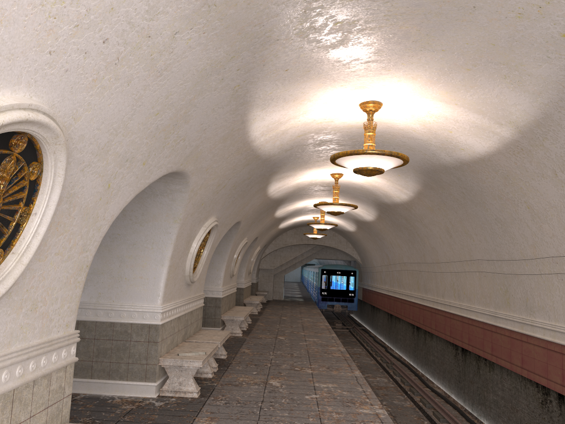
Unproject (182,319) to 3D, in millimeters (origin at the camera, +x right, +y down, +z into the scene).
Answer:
(-1670, 1799, 8162)

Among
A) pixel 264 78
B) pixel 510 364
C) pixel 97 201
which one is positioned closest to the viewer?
pixel 97 201

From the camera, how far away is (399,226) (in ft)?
45.5

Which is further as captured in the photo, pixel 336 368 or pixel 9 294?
pixel 336 368

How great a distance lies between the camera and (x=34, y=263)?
10.7ft

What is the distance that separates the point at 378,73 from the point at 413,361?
1192 cm

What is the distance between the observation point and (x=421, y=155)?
321 inches

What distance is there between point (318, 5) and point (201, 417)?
475cm

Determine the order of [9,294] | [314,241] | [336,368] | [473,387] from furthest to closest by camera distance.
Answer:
[314,241], [473,387], [336,368], [9,294]

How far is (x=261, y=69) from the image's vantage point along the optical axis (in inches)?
178

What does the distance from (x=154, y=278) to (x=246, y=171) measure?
7.43ft

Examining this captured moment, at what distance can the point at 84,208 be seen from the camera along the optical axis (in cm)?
372

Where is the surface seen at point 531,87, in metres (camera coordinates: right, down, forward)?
(2.44, -1.22, 4.80)

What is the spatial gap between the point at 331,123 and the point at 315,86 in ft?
5.48

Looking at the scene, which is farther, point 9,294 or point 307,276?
point 307,276

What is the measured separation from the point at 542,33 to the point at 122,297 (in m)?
5.83

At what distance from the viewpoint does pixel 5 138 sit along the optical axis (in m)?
2.87

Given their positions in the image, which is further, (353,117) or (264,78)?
(353,117)

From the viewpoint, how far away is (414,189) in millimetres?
10186

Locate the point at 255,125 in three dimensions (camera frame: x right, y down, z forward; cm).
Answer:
(-33, -106, 602)

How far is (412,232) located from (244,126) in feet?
28.0

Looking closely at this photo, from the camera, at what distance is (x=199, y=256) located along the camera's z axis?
8.78m

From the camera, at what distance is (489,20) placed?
4.05m
